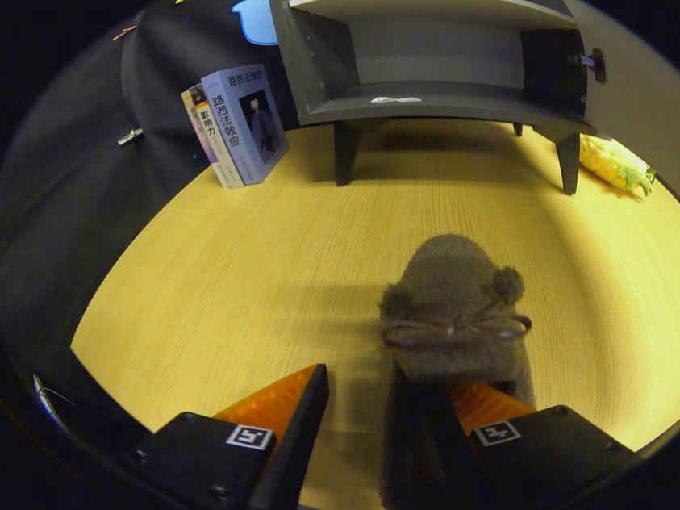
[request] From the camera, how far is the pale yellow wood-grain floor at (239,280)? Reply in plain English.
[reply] As far as I can tell, the pale yellow wood-grain floor at (239,280) is 27.5 centimetres from the camera.
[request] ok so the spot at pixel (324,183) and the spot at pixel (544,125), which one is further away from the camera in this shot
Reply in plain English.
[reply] Of the pair the spot at pixel (324,183) and the spot at pixel (544,125), the one farther out is the spot at pixel (324,183).
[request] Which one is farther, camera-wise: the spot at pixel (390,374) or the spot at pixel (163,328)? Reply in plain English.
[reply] Comparing the spot at pixel (163,328) and the spot at pixel (390,374), the more distant object is the spot at pixel (163,328).
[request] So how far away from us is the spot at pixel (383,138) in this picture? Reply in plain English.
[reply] In this image, the depth of the spot at pixel (383,138) is roughly 47.2 centimetres.
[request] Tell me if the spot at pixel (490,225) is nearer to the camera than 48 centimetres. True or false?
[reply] true
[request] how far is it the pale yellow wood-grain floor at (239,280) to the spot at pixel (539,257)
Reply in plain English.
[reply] As the crow flies, the pale yellow wood-grain floor at (239,280) to the spot at pixel (539,257) is 31.5 centimetres.
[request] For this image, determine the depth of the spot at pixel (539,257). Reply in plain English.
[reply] The depth of the spot at pixel (539,257) is 20.8 centimetres.
